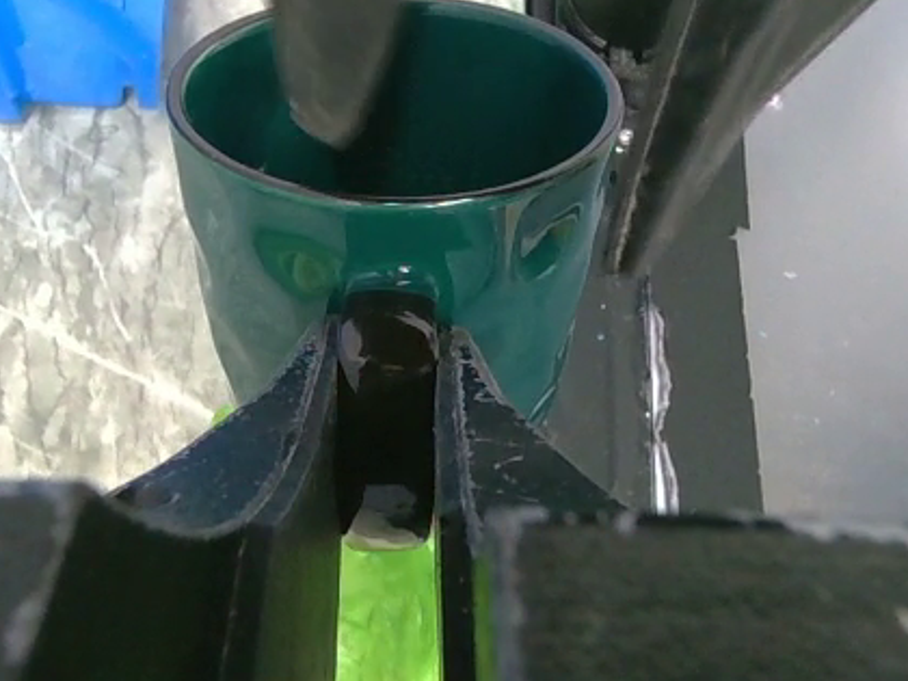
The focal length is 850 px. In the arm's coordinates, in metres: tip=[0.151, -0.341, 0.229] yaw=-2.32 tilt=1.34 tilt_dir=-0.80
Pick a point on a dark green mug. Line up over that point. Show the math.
Dark green mug: at (396, 230)
Spot straight below the gripper: (400, 345)
Error right in the image ≈ -0.005 m
Error up in the image ≈ 0.013 m
Image right, in the arm's axes = (cos(yaw), sin(yaw)) = (cos(-2.32), sin(-2.32)) = (-0.681, -0.732)
Image up, in the arm's axes = (-sin(yaw), cos(yaw)) = (0.732, -0.681)
Move = error right × image right + error up × image up = -0.005 × (-0.681, -0.732) + 0.013 × (0.732, -0.681) = (0.013, -0.005) m
Target = tip + move = (0.151, -0.341) + (0.013, -0.005) = (0.164, -0.346) m
Distance to move = √(0.013² + (-0.005)²) = 0.014 m
Lined up to begin with (within 0.02 m)? 0.014 < 0.02, so yes
